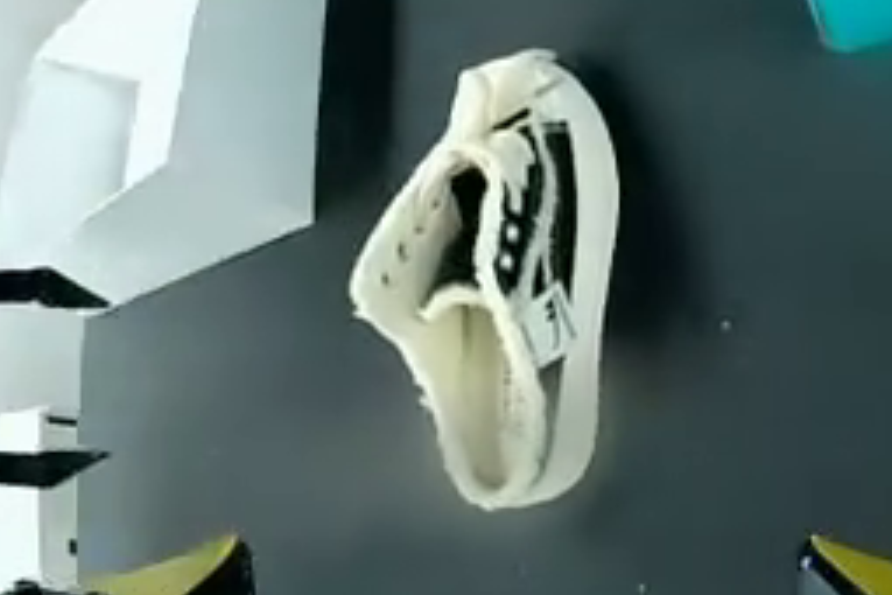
The breadth of the shoe @ x=512, y=267 is about 13 centimetres.
The shoe @ x=512, y=267 has a depth from the camera of 35 centimetres.
The real-world length of the shoe @ x=512, y=267 comes to approximately 24 centimetres.
